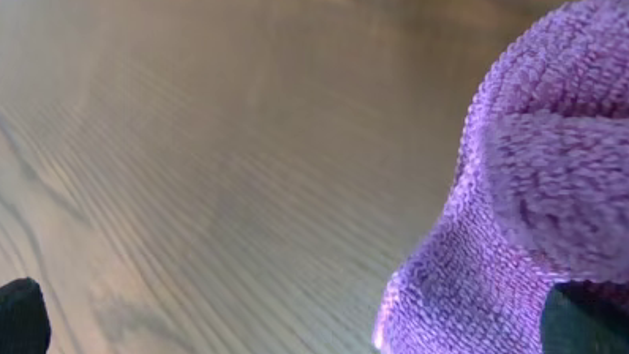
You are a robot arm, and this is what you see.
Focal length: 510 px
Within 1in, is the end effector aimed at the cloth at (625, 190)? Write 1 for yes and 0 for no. 0
